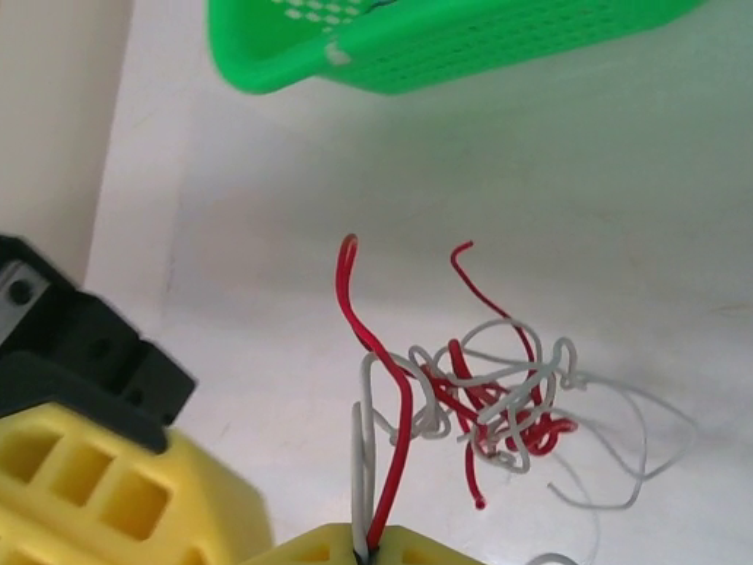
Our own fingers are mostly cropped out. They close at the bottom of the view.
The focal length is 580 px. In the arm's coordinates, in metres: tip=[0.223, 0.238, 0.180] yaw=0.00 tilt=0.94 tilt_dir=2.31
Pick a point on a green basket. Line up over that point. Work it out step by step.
Green basket: pixel (388, 47)
Where the gripper would land: (671, 497)
Gap right in the image ≈ -0.060 m
Gap up in the image ≈ 0.168 m
Image right, in the arm's axes = (cos(yaw), sin(yaw)) = (cos(0.00), sin(0.00)) = (1.000, 0.000)
Image up, in the arm's axes = (-sin(yaw), cos(yaw)) = (0.000, 1.000)
Move = gap right × image right + gap up × image up = -0.060 × (1.000, 0.000) + 0.168 × (0.000, 1.000) = (-0.060, 0.168) m
New position = tip + move = (0.223, 0.238) + (-0.060, 0.168) = (0.163, 0.406) m
Distance to move = √((-0.060)² + 0.168²) = 0.178 m
Lined up before moving (within 0.02 m)? 0.178 ≥ 0.02, so no
